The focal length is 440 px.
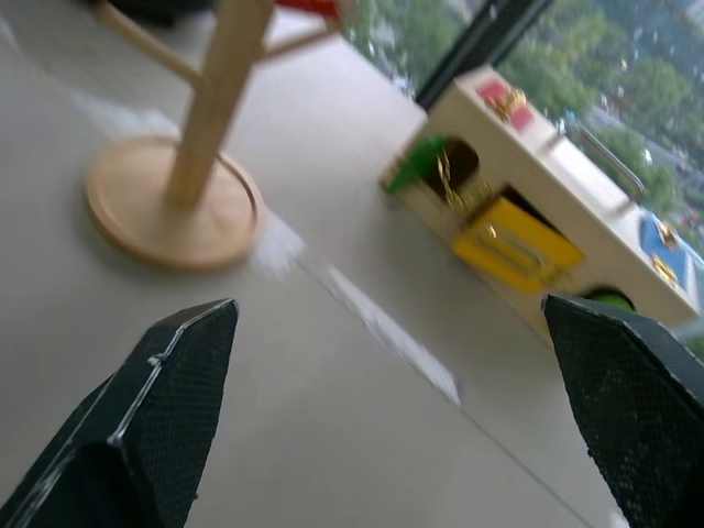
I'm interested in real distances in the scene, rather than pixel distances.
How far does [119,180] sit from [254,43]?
0.484 ft

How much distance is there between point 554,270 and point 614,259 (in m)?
0.048

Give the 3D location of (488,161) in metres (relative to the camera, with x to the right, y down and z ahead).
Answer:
(0.124, -0.089, 0.376)

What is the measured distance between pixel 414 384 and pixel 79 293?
234 mm

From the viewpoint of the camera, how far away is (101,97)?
0.348 metres

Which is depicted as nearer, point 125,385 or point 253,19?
point 125,385

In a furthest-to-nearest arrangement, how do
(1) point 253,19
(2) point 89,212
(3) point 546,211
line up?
(3) point 546,211, (2) point 89,212, (1) point 253,19

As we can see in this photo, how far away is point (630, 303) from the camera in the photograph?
1.236 ft

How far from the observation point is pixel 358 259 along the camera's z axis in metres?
0.380

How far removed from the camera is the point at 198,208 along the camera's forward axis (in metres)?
0.314

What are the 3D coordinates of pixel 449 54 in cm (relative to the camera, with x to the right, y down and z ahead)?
(18.5, -37.7, 77.7)

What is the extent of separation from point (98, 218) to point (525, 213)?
325mm

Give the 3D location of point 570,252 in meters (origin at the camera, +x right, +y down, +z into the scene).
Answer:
(0.198, -0.010, 0.381)

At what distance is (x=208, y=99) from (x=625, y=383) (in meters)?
0.235

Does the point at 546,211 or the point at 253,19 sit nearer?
the point at 253,19

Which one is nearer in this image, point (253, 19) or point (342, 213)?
point (253, 19)

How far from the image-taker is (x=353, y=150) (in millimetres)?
477

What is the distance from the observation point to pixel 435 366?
35.0cm

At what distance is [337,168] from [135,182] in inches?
7.89

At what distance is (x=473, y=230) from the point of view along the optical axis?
0.390 m

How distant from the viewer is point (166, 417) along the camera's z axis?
6.8 cm

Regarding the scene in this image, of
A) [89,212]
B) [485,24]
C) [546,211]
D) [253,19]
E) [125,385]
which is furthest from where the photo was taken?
[485,24]

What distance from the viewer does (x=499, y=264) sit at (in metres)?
0.409
